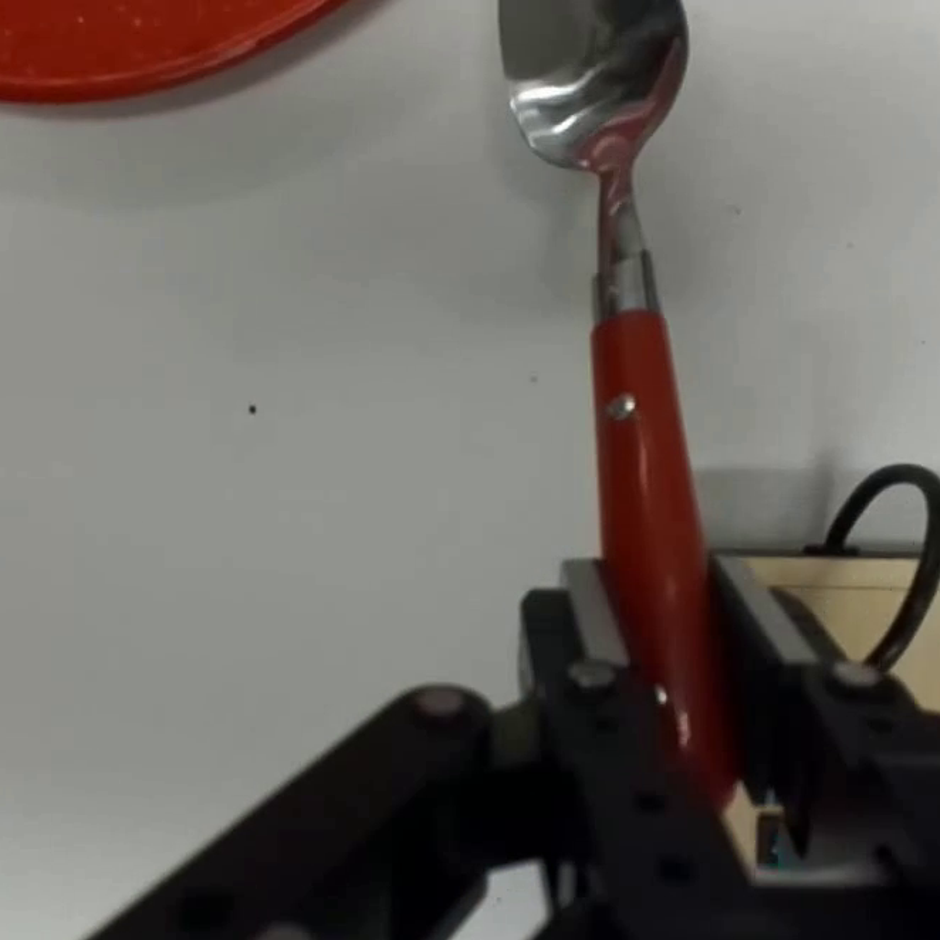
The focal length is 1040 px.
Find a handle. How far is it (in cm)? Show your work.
Position in the image: (652, 537)
Edges: (606, 568), (706, 553)
Size in pixels = √((706 - 606)² + (568 - 553)²) = 101 px
True size ≈ 1.5 cm
Depth = focal length · true size / size in pixels = 1040 · 1.5 / 101 = 15.4 cm
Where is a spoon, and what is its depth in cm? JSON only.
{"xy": [595, 51], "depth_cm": 19.9}
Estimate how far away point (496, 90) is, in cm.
26.8
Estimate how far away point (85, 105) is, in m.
0.277
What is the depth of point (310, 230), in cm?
27.5
